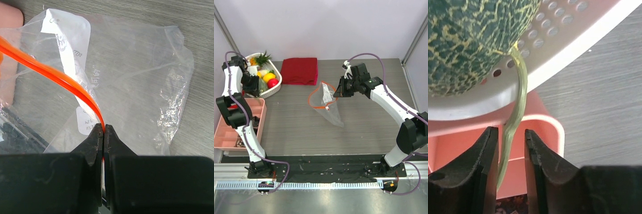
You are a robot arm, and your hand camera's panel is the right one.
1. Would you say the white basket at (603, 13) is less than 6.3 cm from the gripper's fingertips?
no
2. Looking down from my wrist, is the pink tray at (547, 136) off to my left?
no
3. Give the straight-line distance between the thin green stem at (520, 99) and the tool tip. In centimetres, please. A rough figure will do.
2
